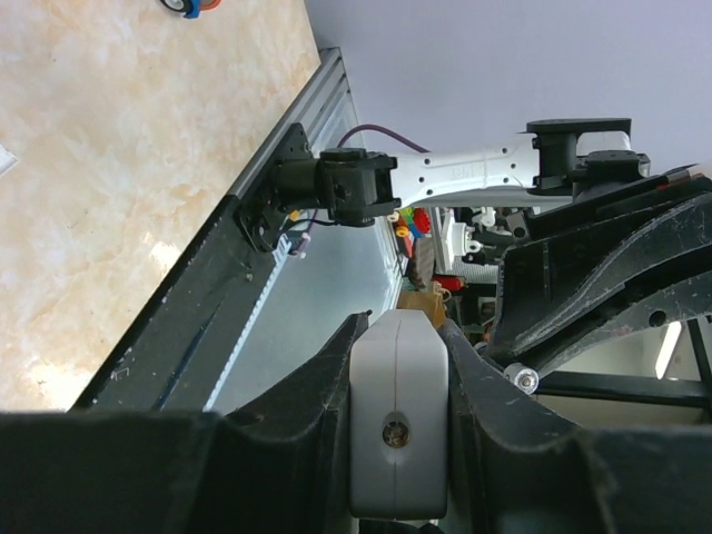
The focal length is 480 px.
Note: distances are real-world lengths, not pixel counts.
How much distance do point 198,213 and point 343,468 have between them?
436 mm

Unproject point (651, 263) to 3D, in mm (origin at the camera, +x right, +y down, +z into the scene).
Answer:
(130, -2, 201)

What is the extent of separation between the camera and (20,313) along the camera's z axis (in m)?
0.326

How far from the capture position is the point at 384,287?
42.37 inches

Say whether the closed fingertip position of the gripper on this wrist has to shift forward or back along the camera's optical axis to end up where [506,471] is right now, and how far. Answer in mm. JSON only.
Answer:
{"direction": "back", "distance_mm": 97}

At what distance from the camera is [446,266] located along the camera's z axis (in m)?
1.634

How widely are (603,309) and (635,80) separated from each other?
676 mm

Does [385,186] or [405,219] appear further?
[405,219]

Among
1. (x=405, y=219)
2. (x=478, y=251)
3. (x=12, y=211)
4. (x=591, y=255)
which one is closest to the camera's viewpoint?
(x=591, y=255)

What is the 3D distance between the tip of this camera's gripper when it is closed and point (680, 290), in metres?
0.142

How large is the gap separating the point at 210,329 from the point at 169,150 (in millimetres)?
178

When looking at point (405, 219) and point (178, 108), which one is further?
point (405, 219)

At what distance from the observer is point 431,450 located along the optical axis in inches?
3.44

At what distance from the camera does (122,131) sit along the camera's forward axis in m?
0.397

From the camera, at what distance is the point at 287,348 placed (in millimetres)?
658

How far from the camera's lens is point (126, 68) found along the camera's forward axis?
0.399 metres

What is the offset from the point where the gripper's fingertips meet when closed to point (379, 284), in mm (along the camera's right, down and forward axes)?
(40, 18, 891)

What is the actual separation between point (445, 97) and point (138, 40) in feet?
1.735

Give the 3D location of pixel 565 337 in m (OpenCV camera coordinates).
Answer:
(0.088, 0.030, 0.193)

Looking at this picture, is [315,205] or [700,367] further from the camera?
[700,367]

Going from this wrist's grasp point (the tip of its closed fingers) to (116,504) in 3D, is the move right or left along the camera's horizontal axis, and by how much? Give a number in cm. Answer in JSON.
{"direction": "left", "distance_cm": 2.9}

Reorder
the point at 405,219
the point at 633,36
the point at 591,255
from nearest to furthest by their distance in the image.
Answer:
the point at 591,255
the point at 633,36
the point at 405,219

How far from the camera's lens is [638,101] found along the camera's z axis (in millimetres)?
727

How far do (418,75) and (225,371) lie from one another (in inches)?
22.10

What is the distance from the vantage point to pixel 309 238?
0.711m

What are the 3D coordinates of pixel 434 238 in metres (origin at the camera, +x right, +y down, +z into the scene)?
(0.262, -0.094, 1.579)

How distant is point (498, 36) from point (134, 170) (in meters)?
0.571
